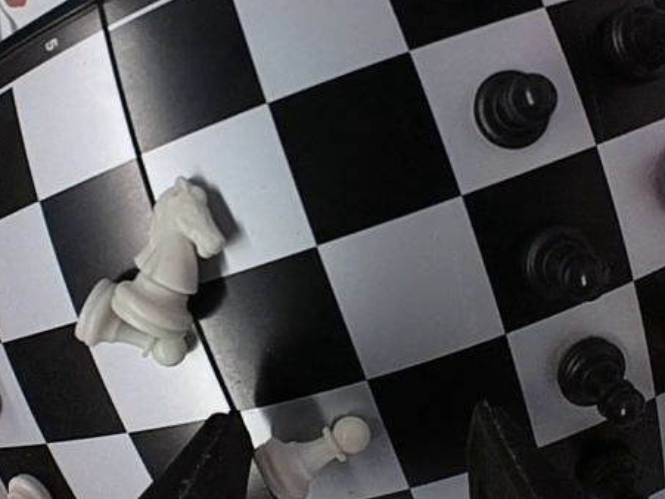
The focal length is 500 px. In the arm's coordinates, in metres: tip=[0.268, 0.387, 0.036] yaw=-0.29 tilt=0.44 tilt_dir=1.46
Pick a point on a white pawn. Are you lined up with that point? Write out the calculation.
White pawn: at (310, 453)
Where the gripper would land: (357, 418)
Offset right in the image ≈ -0.010 m
Offset up in the image ≈ -0.008 m
Image right, in the arm's axes = (cos(yaw), sin(yaw)) = (cos(-0.29), sin(-0.29)) = (0.958, -0.286)
Image up, in the arm's axes = (-sin(yaw), cos(yaw)) = (0.286, 0.958)
Move = offset right × image right + offset up × image up = -0.010 × (0.958, -0.286) + (-0.008) × (0.286, 0.958) = (-0.012, -0.005) m
Goal = tip + move = (0.268, 0.387) + (-0.012, -0.005) = (0.256, 0.382) m
Distance to move = √((-0.012)² + (-0.005)²) = 0.013 m
Lined up (within 0.02 m)? 0.013 < 0.02, so yes
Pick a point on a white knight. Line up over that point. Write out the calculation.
White knight: at (177, 239)
Where the gripper would land: (357, 418)
Offset right in the image ≈ -0.035 m
Offset up in the image ≈ 0.041 m
Image right, in the arm's axes = (cos(yaw), sin(yaw)) = (cos(-0.29), sin(-0.29)) = (0.958, -0.286)
Image up, in the arm's axes = (-sin(yaw), cos(yaw)) = (0.286, 0.958)
Move = offset right × image right + offset up × image up = -0.035 × (0.958, -0.286) + 0.041 × (0.286, 0.958) = (-0.022, 0.049) m
Goal = tip + move = (0.268, 0.387) + (-0.022, 0.049) = (0.246, 0.436) m
Distance to move = √((-0.022)² + 0.049²) = 0.054 m
Already lined up (within 0.02 m)? 0.054 ≥ 0.02, so no
